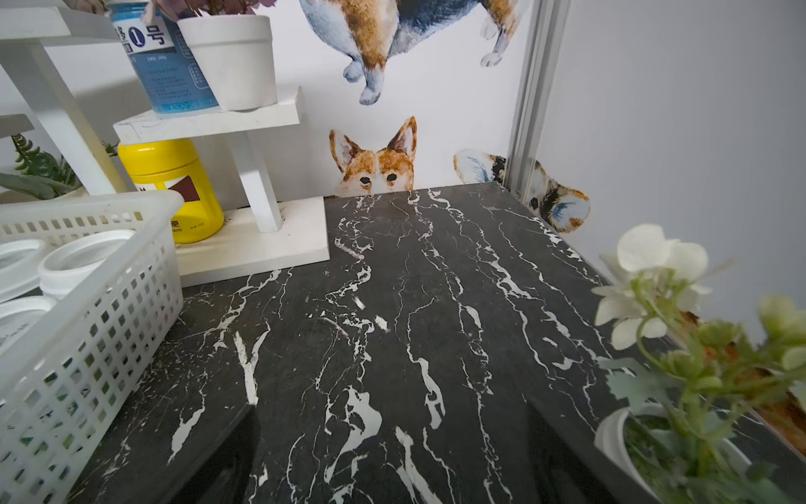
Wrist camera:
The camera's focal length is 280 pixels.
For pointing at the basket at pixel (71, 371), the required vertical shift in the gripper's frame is down.
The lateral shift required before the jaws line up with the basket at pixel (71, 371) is 17.6 cm to the left.
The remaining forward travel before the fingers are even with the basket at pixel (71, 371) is 4.7 cm.
